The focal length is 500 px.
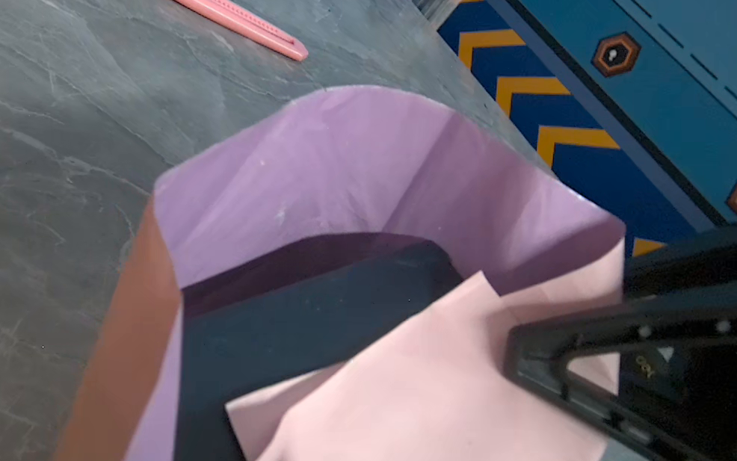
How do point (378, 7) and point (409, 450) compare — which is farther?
point (378, 7)

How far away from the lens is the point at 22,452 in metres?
0.172

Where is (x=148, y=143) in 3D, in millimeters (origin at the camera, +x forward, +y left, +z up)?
(296, 140, 52)

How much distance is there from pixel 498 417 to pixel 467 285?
0.038 meters

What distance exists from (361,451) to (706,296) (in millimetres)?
99

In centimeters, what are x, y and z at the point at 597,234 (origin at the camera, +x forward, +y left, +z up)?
(20.2, -7.5, -0.1)

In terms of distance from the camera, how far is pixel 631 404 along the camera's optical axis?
170 mm

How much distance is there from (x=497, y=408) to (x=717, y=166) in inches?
22.90

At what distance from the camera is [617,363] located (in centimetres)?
17.6

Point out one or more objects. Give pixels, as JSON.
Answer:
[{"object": "gift box", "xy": [309, 327]}]

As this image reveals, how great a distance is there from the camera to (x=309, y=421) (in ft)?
0.403

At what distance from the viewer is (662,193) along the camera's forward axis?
0.676 m

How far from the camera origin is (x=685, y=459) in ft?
0.535

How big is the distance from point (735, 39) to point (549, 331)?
58.6cm

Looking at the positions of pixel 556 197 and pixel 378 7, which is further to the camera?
pixel 378 7

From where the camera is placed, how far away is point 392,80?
0.554 meters

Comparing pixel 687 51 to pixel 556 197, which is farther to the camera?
pixel 687 51

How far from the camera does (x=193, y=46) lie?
377 mm
